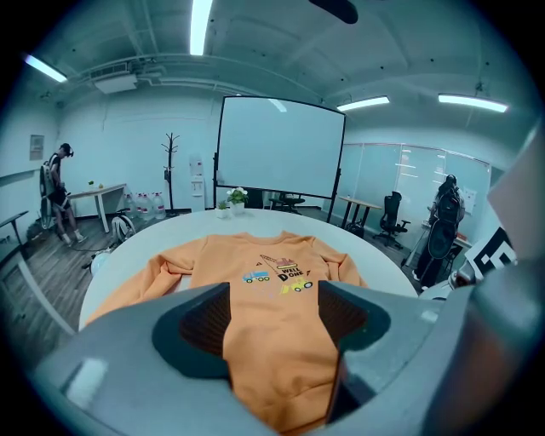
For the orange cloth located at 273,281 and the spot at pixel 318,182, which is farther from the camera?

The more distant is the spot at pixel 318,182.

